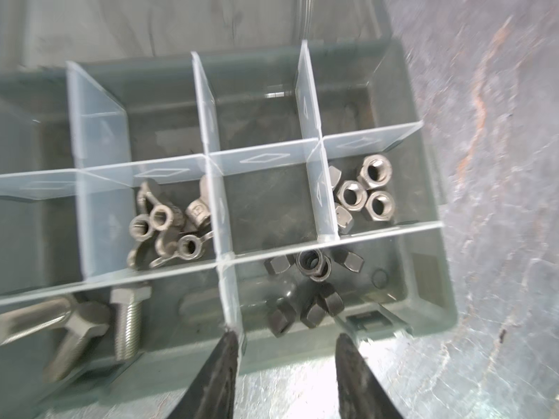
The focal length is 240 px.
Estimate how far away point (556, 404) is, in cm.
20.8
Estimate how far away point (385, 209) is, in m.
0.197
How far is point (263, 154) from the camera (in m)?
0.164
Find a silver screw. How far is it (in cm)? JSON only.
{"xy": [16, 323], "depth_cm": 14.0}
